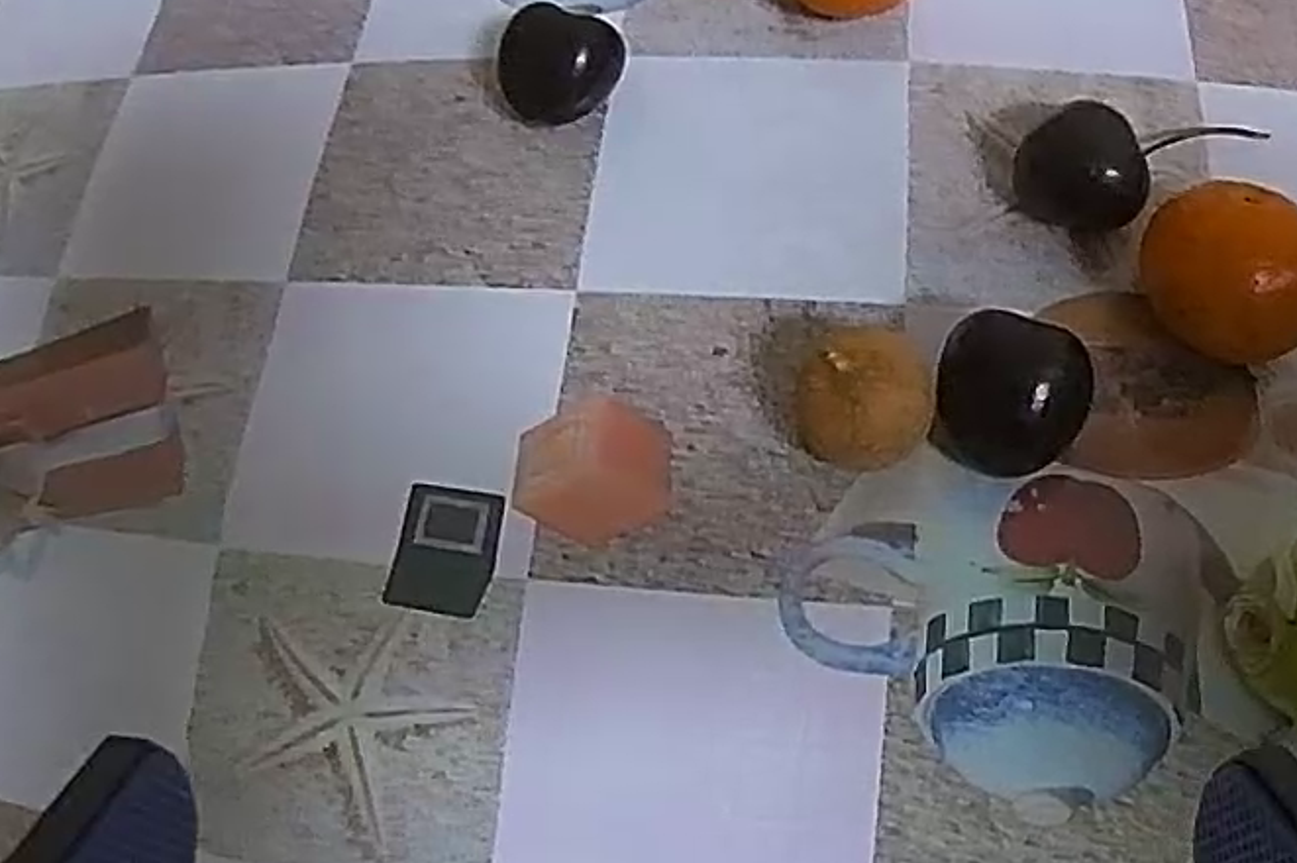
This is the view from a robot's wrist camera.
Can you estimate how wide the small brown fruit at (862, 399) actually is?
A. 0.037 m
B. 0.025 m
B. 0.025 m
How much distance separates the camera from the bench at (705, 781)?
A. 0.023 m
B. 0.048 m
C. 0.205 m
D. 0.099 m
C. 0.205 m
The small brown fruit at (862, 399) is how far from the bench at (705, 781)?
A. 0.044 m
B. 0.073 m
B. 0.073 m
